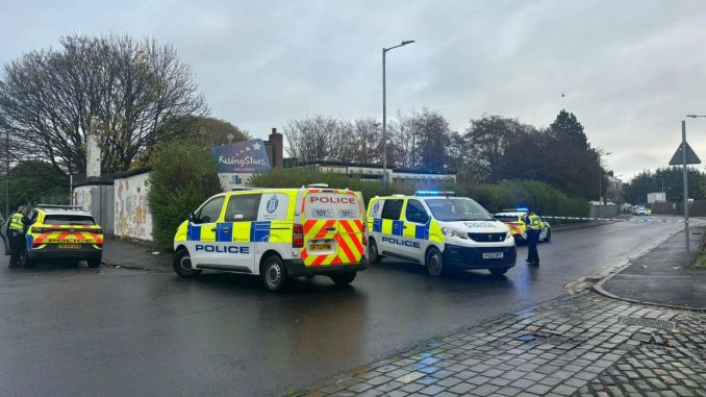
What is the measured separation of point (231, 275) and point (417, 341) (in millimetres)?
6978

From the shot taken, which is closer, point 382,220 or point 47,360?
point 47,360

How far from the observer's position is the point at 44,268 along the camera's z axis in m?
14.7

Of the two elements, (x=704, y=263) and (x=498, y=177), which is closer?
(x=704, y=263)

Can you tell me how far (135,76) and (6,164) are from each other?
9.46 meters

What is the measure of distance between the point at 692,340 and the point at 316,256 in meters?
5.77

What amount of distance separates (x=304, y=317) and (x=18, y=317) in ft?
13.4

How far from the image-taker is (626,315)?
8.08m

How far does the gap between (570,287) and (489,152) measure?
49233 millimetres

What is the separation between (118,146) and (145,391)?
31.6 metres

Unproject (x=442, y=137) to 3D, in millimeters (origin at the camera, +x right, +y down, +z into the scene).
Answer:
(8942, -6170, 55094)

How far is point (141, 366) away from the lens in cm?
543

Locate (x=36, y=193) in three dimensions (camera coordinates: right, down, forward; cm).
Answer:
(-2249, -37, 3903)

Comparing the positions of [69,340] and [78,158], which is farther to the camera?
[78,158]

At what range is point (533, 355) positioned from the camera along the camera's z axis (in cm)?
587

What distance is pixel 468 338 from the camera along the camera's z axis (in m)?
6.64

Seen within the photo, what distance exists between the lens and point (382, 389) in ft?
15.7

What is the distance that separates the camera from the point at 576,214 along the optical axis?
155 ft

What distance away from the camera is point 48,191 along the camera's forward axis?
3772 cm

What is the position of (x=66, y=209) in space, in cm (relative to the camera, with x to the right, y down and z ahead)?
(-787, 31, 1505)

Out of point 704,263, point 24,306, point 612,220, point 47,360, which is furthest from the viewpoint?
point 612,220

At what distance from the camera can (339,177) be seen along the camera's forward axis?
20.9 meters

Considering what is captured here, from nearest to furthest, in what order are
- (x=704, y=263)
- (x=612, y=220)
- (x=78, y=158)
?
(x=704, y=263) → (x=78, y=158) → (x=612, y=220)
